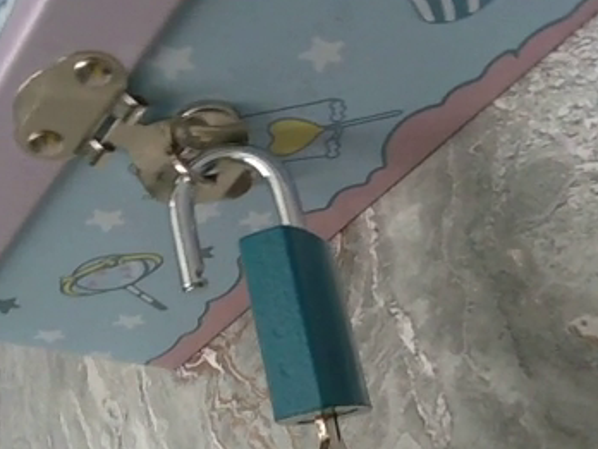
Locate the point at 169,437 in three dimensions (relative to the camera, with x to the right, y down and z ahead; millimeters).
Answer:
(-34, 57, 178)

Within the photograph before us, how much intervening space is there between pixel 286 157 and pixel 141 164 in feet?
0.089

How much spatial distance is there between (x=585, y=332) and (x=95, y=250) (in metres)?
0.091

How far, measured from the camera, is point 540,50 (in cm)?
11.5

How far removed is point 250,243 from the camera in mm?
90

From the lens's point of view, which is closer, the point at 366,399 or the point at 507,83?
the point at 366,399

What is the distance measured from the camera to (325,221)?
0.467ft

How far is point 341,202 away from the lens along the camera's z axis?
0.138 meters

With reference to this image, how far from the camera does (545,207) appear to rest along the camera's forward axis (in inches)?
4.25

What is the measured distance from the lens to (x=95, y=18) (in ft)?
0.302

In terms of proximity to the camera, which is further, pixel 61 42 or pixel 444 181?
pixel 444 181

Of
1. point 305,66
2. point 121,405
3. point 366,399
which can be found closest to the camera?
point 366,399

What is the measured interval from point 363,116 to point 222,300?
0.204ft

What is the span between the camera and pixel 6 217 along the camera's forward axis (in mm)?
118

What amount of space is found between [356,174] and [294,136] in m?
0.018

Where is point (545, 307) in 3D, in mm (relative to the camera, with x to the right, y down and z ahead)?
(39, 13, 103)

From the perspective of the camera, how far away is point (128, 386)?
0.204 metres

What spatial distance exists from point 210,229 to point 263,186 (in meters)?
0.016

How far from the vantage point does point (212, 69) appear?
105 mm

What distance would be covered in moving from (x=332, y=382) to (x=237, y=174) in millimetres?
46

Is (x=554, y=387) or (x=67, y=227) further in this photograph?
(x=67, y=227)

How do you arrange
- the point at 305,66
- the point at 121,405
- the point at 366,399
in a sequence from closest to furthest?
the point at 366,399, the point at 305,66, the point at 121,405

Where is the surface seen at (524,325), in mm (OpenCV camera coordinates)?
(36, 16, 105)
